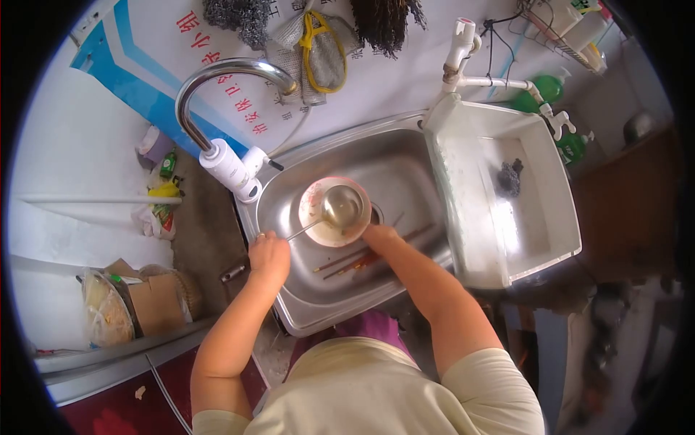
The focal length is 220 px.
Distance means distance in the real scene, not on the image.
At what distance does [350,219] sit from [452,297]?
0.350 m

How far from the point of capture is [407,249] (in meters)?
0.405

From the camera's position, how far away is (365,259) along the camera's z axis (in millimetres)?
605

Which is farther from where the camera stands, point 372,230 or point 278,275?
point 372,230

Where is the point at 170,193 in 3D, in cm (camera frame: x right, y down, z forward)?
(-124.3, -25.0, 115.7)

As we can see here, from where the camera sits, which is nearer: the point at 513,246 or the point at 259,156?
the point at 259,156

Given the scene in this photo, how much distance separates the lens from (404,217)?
2.082 ft

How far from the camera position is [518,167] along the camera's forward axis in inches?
18.05

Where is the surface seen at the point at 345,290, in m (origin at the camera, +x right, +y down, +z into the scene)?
(-0.014, 0.147, 0.526)

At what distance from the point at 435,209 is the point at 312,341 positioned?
49.8 centimetres

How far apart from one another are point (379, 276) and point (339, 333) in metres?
0.182

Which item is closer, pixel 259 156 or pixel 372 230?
pixel 259 156

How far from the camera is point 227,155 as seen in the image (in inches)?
10.73

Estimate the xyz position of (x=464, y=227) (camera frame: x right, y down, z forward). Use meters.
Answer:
(0.240, -0.004, 0.428)

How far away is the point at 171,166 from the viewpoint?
4.136 feet

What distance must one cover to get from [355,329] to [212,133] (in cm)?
54.3

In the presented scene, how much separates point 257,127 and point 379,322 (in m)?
0.550

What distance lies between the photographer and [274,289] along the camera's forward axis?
1.097ft

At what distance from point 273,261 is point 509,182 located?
55.4 cm

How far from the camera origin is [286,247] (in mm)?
382

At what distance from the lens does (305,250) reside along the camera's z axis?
1.920 feet
